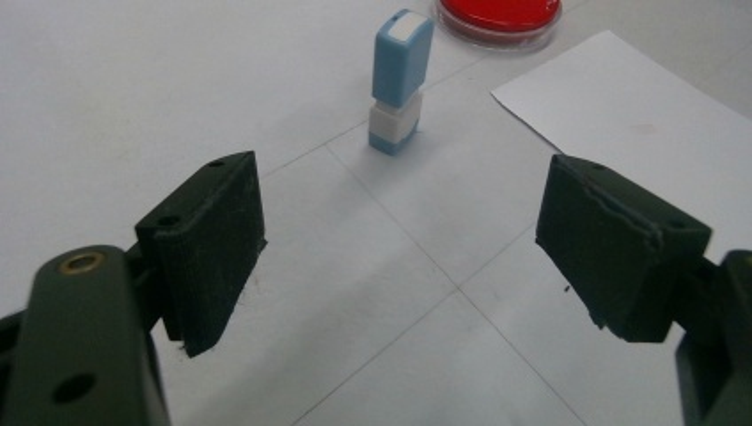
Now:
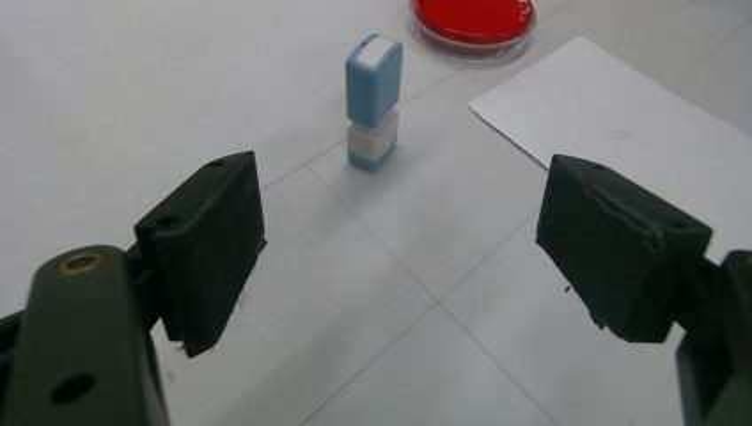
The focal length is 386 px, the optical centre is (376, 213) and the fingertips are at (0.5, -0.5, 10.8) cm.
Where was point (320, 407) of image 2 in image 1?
[335, 388]
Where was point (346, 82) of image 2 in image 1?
[374, 58]
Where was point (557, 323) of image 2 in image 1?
[575, 314]
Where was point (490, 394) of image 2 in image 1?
[509, 382]
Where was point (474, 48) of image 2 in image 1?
[498, 36]
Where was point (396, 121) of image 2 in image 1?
[419, 104]
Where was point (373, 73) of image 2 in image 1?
[404, 48]
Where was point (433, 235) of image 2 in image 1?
[453, 220]
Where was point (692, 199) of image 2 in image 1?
[716, 198]
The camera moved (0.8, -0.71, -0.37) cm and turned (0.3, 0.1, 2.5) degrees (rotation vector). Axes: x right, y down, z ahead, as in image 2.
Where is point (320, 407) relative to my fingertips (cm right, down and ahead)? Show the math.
In image 1: (335, 388)
Lens distortion: small
With the camera's turn undone = (335, 388) rotated by (-0.3, -0.1, -2.5) degrees = (342, 392)
Parallax in x = 342 - 320 = 22 px
Pixels from centre = 342 - 376 = -34 px
Depth = (focal length * move right - pixels from centre * move ahead) / parallax = (386 * 0.8 - (-34) * (-0.37)) / 22 = (308.8 - 12.58) / 22 = 296.22 / 22 = 13.5 cm
Right of the camera = (x - centre x) * depth / focal length = (320 - 376) * 13.5 / 386 = -2.0 cm
Down from the camera = (y - centre y) * depth / focal length = (407 - 213) * 13.5 / 386 = 6.8 cm
Offset = (right, down, depth) - fingertips = (-2.0, 6.8, 13.5) - (0.5, -0.5, 10.8) = (-2.5, 7.3, 2.7) cm
Would the fingertips close on that exact spot? no
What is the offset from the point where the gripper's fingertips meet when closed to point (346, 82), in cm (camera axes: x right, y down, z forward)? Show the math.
In image 1: (374, 58)
Lens distortion: small
With the camera's turn undone = (374, 58) rotated by (-0.3, -0.1, -2.5) degrees = (367, 61)
Parallax in x = 367 - 346 = 21 px
Pixels from centre = 367 - 376 = -9 px
Depth = (focal length * move right - pixels from centre * move ahead) / parallax = (386 * 0.8 - (-9) * (-0.37)) / 21 = (308.8 - 3.33) / 21 = 305.47 / 21 = 14.5 cm
Right of the camera = (x - centre x) * depth / focal length = (346 - 376) * 14.5 / 386 = -1.1 cm
Down from the camera = (y - centre y) * depth / focal length = (82 - 213) * 14.5 / 386 = -4.9 cm
Offset = (right, down, depth) - fingertips = (-1.1, -4.9, 14.5) - (0.5, -0.5, 10.8) = (-1.6, -4.4, 3.7) cm
Would the fingertips close on that exact spot? no
